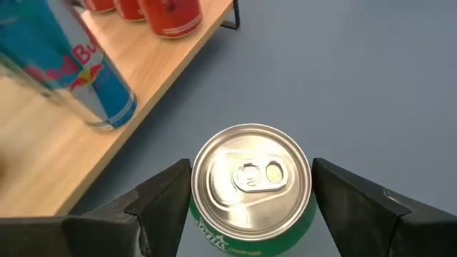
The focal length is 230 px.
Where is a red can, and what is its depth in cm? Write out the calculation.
Position in the image: (173, 15)
Endpoints: (146, 19), (201, 19)
Size in the image = 201 - 146 = 55 px
Physical size ~ 6.1 cm
Depth = focal length * physical size / size in the image = 230 * 6.1 / 55 = 25.5 cm
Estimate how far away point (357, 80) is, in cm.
26.4
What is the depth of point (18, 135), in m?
0.222
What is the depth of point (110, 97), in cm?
18.9
